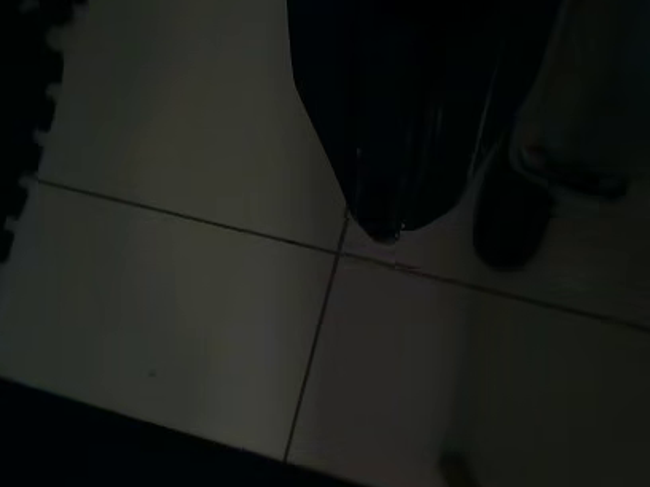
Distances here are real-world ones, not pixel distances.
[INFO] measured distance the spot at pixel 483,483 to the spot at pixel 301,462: 21 cm.
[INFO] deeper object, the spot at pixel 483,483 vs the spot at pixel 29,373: The spot at pixel 29,373.
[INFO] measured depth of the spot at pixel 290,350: 73 cm.
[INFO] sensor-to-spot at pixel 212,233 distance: 77 cm.
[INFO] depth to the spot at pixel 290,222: 75 cm.
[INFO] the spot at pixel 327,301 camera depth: 73 cm.
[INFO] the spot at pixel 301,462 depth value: 71 cm.
